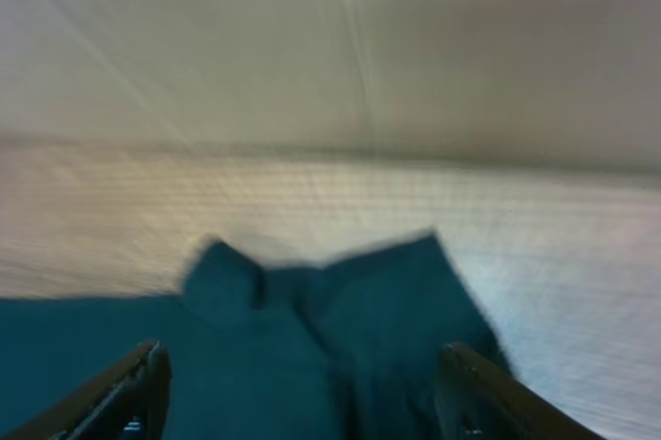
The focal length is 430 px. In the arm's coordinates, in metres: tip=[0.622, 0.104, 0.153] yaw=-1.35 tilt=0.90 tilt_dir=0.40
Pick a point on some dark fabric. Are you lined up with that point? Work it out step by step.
Dark fabric: at (302, 343)
Spot straight below the gripper: (362, 397)
Offset right in the picture ≈ -0.033 m
Offset up in the picture ≈ 0.028 m
Picture right, in the arm's axes = (cos(yaw), sin(yaw)) = (cos(-1.35), sin(-1.35)) = (0.219, -0.976)
Picture up, in the arm's axes = (-sin(yaw), cos(yaw)) = (0.976, 0.219)
Move = offset right × picture right + offset up × picture up = -0.033 × (0.219, -0.976) + 0.028 × (0.976, 0.219) = (0.020, 0.038) m
Target = tip + move = (0.622, 0.104) + (0.020, 0.038) = (0.642, 0.142) m
Distance to move = √(0.020² + 0.038²) = 0.043 m
Lined up (within 0.02 m)? 0.043 ≥ 0.02, so no
